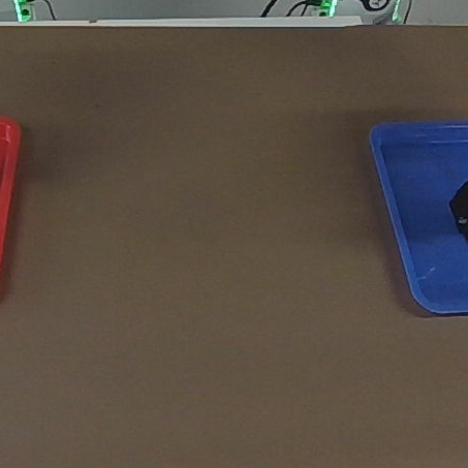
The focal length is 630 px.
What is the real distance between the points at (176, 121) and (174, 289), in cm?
31.0
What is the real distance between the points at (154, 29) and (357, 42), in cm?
39.4
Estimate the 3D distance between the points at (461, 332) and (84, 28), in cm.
83.5
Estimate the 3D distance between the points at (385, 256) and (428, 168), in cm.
18.7
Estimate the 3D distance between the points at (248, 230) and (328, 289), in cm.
14.7
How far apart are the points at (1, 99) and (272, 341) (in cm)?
62.1
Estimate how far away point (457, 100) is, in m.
1.141
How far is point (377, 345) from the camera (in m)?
0.885
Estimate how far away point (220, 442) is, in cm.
80.8
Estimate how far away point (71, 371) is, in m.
0.858
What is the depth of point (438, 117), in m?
1.095
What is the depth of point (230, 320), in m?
0.903
